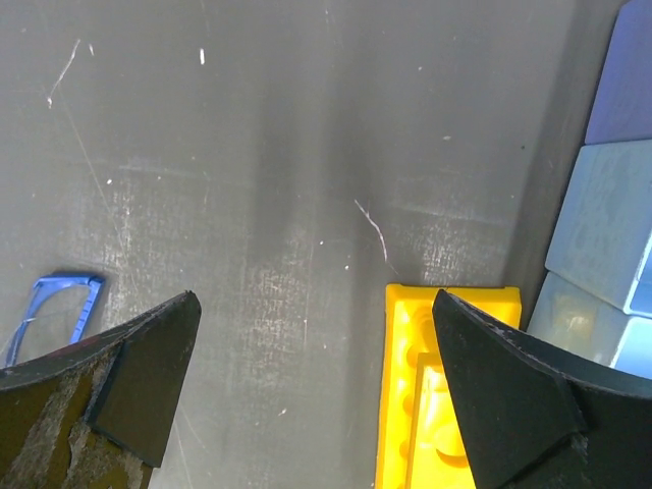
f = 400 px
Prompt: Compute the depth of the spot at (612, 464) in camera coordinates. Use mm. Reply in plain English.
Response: I'd estimate 62 millimeters.

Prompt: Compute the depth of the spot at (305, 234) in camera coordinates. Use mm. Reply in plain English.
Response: I'd estimate 236 millimeters.

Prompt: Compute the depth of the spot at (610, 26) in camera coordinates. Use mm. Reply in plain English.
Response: I'd estimate 210 millimeters.

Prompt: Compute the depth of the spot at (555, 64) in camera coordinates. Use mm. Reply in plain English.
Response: I'd estimate 214 millimeters.

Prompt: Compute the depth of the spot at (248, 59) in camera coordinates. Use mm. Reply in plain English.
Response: I'd estimate 217 millimeters.

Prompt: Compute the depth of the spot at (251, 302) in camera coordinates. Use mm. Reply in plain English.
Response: I'd estimate 245 millimeters.

